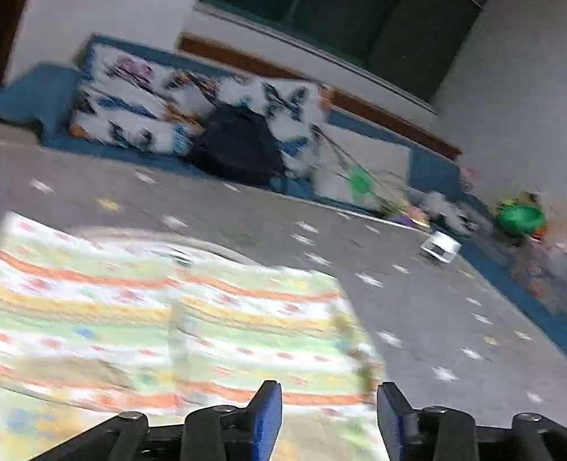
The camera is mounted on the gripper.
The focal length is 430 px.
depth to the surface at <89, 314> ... 28 cm
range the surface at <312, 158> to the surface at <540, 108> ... 156 cm
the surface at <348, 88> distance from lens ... 275 cm
